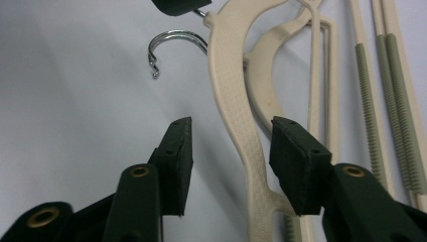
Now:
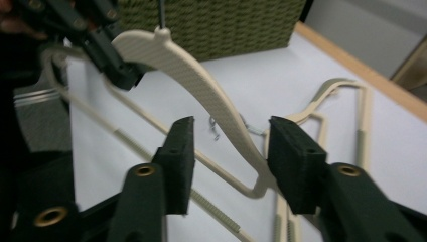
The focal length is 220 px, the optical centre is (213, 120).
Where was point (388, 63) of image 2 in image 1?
out of view
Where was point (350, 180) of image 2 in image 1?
on the gripper
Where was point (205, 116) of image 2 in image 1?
[139, 40]
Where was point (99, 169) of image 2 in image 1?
out of view
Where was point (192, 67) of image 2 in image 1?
moved
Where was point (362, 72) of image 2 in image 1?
out of view
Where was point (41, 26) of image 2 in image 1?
moved
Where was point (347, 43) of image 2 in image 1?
out of view
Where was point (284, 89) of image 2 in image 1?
out of view
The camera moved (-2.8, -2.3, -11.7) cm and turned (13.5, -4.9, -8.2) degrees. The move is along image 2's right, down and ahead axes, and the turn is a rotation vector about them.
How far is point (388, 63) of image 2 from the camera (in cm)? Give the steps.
Match in image 1: out of view, so can't triangulate
Estimated depth ≈ 125.0 cm
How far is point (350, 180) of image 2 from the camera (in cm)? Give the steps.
Match in image 1: it moves with the camera, so can't triangulate
Estimated depth ≈ 6.3 cm
